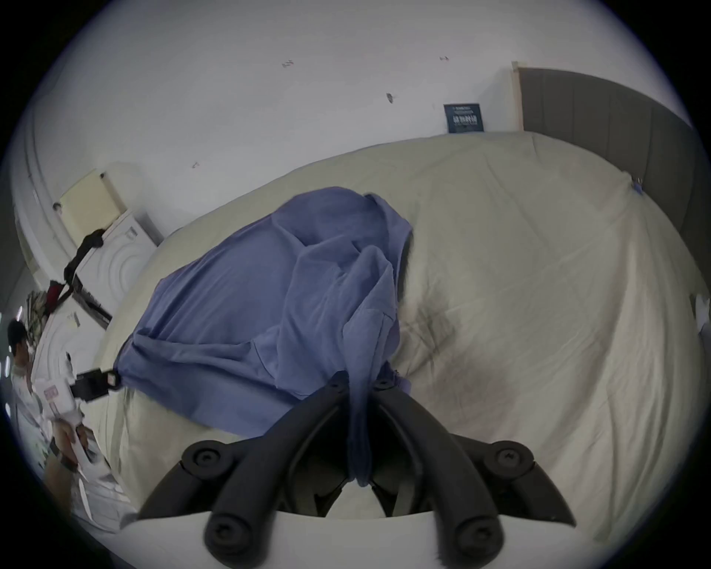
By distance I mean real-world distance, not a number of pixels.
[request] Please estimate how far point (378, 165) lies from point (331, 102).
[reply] Approximately 461 mm.
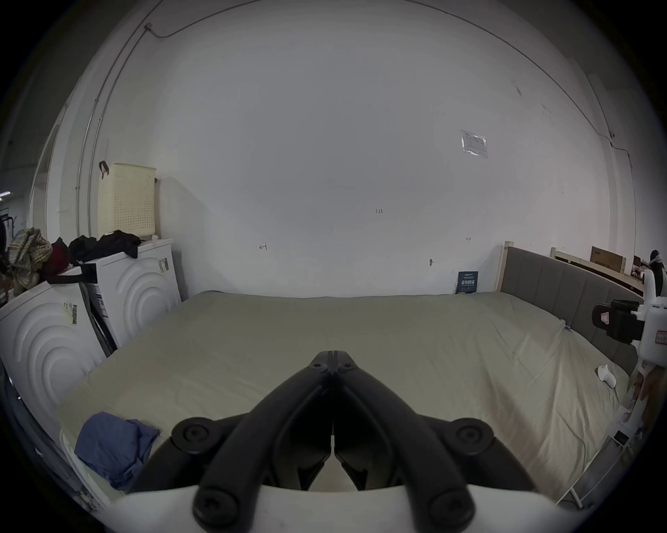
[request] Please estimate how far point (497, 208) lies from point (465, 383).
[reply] Approximately 1191 mm.
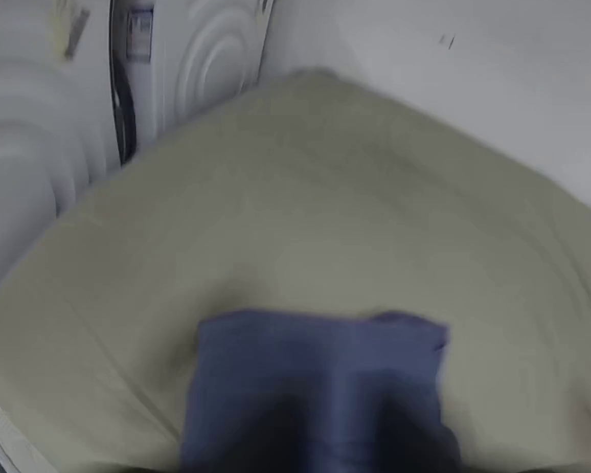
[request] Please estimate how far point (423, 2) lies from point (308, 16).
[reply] Approximately 414 mm.
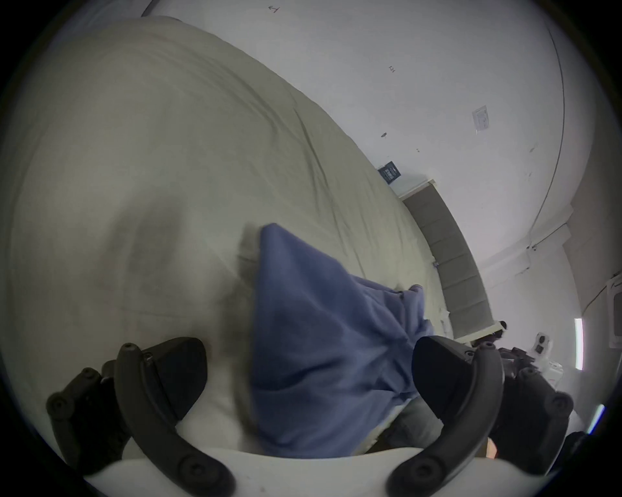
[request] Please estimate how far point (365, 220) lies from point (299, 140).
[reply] Approximately 210 mm.
